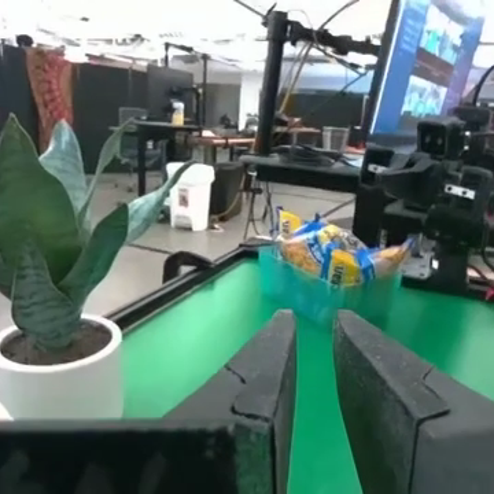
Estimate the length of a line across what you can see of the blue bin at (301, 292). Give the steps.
True size ≈ 18.9 cm
Edges: (261, 279), (390, 306)
Size in the image = sqrt((390 - 261)^2 + (306 - 279)^2) = 132 px
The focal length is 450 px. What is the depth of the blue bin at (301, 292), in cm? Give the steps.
Distance from the camera = focal length * true size / size in the image = 450 * 18.9 / 132 = 64.4 cm
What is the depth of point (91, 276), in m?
0.32
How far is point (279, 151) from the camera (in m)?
1.33
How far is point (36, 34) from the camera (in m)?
5.26
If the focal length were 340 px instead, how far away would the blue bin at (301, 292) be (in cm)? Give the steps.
Distance from the camera = focal length * true size / size in the image = 340 * 18.9 / 132 = 48.7 cm
